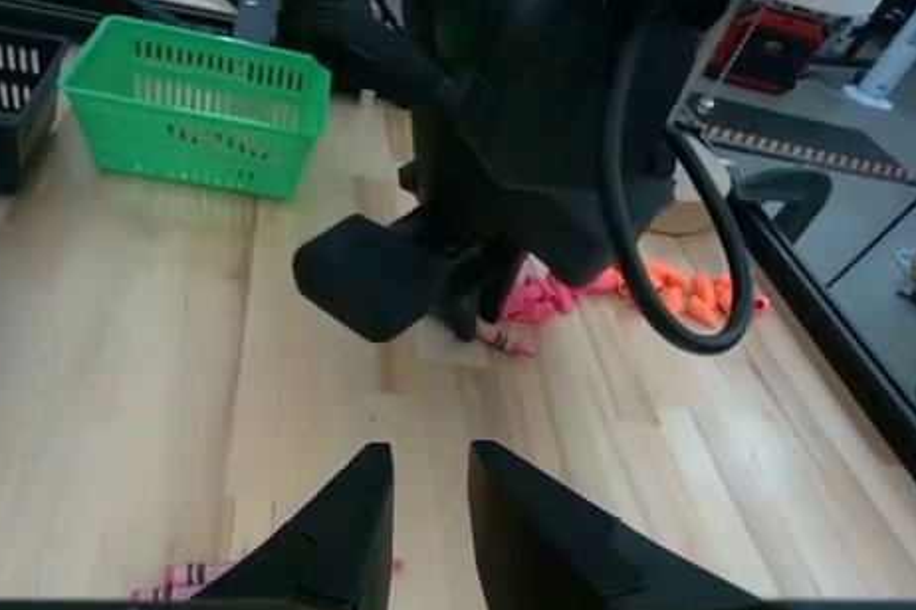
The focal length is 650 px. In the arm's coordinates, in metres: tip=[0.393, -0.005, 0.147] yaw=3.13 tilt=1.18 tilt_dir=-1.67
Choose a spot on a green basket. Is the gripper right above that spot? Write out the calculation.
Green basket: at (211, 143)
Going straight down, the gripper lands: below the image
Error right in the image ≈ -0.093 m
Error up in the image ≈ 0.303 m
Image right, in the arm's axes = (cos(yaw), sin(yaw)) = (cos(3.13), sin(3.13)) = (-1.000, 0.012)
Image up, in the arm's axes = (-sin(yaw), cos(yaw)) = (-0.012, -1.000)
Move = error right * image right + error up * image up = -0.093 * (-1.000, 0.012) + 0.303 * (-0.012, -1.000) = (0.089, -0.304) m
Target = tip + move = (0.393, -0.005) + (0.089, -0.304) = (0.482, -0.309) m
Length of the move = sqrt(0.089^2 + (-0.304)^2) = 0.317 m
Lined up (within 0.02 m)? 0.317 >= 0.02, so no
